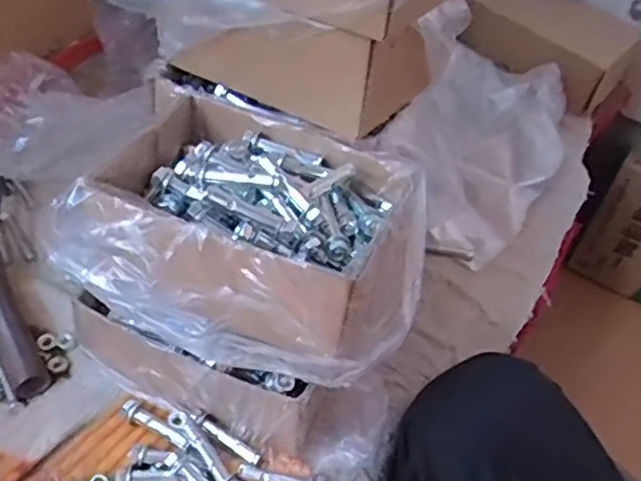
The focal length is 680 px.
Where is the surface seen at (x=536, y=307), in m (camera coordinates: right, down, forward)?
(0.195, 0.060, 0.612)

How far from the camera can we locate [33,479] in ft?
1.418

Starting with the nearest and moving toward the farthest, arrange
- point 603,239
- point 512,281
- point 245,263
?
point 245,263, point 512,281, point 603,239

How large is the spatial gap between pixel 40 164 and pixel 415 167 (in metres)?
0.363

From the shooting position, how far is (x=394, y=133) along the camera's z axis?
0.467 metres

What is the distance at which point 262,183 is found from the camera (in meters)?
0.411

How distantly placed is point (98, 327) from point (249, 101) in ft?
0.623

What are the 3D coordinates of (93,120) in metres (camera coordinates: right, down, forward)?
(-0.224, -0.119, 0.667)

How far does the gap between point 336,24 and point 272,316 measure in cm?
17.2

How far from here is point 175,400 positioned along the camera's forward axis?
46.7 centimetres

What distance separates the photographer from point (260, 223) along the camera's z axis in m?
0.397

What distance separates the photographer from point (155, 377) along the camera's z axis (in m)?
0.457

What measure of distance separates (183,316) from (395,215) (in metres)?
0.140

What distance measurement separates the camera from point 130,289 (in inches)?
14.42

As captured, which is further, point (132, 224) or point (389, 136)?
point (389, 136)

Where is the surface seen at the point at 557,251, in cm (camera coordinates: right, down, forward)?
(23.0, 1.1, 65.8)

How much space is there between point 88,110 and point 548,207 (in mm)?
466

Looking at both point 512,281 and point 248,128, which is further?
point 512,281

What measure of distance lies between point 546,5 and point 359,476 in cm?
60.8

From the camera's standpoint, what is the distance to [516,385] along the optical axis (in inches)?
17.52

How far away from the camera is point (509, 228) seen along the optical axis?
644mm

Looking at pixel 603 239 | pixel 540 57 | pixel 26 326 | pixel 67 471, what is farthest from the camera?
pixel 603 239

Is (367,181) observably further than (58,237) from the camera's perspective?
Yes
